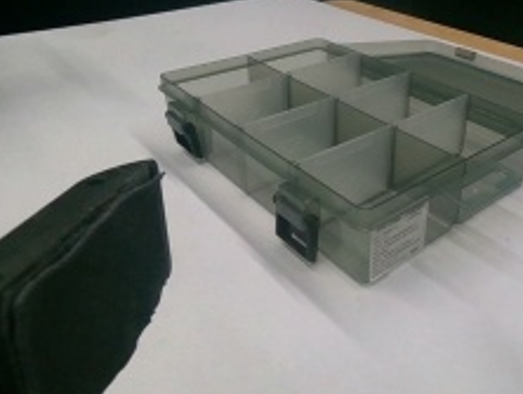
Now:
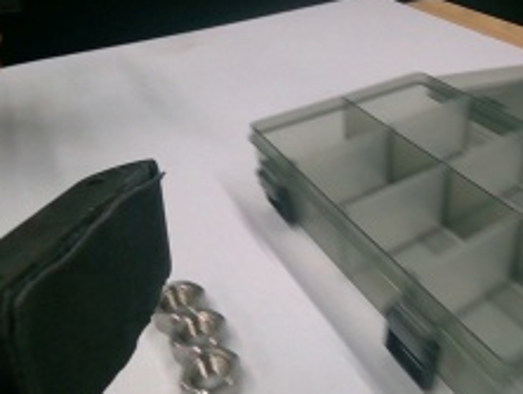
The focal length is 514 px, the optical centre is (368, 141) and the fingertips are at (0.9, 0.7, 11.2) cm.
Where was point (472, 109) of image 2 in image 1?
[363, 65]
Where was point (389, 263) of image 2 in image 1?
[276, 159]
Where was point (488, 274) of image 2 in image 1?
[366, 179]
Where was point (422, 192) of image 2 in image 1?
[312, 117]
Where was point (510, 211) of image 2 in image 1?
[384, 125]
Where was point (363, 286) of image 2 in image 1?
[261, 198]
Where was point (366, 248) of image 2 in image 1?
[258, 153]
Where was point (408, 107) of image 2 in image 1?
[306, 62]
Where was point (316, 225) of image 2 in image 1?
[219, 152]
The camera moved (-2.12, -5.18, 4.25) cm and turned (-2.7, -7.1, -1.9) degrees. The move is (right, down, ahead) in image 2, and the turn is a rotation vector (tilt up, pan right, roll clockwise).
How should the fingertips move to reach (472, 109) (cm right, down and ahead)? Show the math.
Same point in image 1: (363, 65)
Lens distortion: small
Corrected for the turn = (363, 65) rotated by (2.7, 7.1, 1.9) degrees = (430, 40)
Disparity in y = 40 - 109 = -69 px
Pixels from centre = 40 - 141 = -101 px
Depth = (focal length * move down - pixels from centre * move ahead) / disparity = (514 * (-5.18) - (-101) * 4.25) / (-69) = (-2662.52 - (-429.25)) / (-69) = -2233.27 / (-69) = 32.4 cm
Right of the camera = (x - centre x) * depth / focal length = (472 - 368) * 32.4 / 514 = 6.6 cm
Down from the camera = (y - centre y) * depth / focal length = (109 - 141) * 32.4 / 514 = -2.0 cm
From the fingertips = (right, down, depth) - fingertips = (6.6, -2.0, 32.4) - (0.9, 0.7, 11.2) = (5.7, -2.7, 21.2) cm
Would closing now pinch that exact spot? no
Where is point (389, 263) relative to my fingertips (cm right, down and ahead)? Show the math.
Same point in image 1: (276, 159)
Lens distortion: small
Corrected for the turn = (276, 159) rotated by (2.7, 7.1, 1.9) degrees = (341, 133)
Disparity in y = 133 - 263 = -130 px
Pixels from centre = 133 - 141 = -8 px
Depth = (focal length * move down - pixels from centre * move ahead) / disparity = (514 * (-5.18) - (-8) * 4.25) / (-130) = (-2662.52 - (-34)) / (-130) = -2628.52 / (-130) = 20.2 cm
Right of the camera = (x - centre x) * depth / focal length = (389 - 368) * 20.2 / 514 = 0.8 cm
Down from the camera = (y - centre y) * depth / focal length = (263 - 141) * 20.2 / 514 = 4.8 cm
From the fingertips = (right, down, depth) - fingertips = (0.8, 4.8, 20.2) - (0.9, 0.7, 11.2) = (-0.1, 4.1, 9.0) cm
Would closing now pinch that exact spot? no
